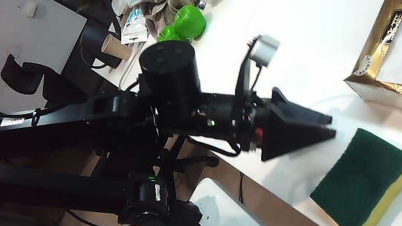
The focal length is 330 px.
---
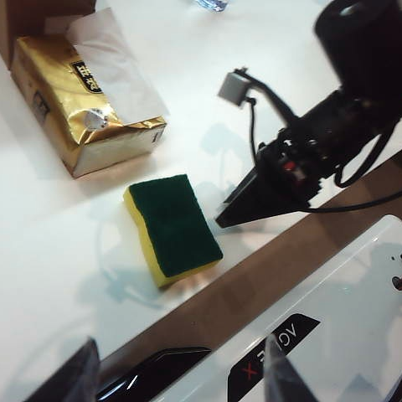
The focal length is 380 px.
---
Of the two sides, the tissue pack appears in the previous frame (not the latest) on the right.
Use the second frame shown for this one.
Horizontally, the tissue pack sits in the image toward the left.
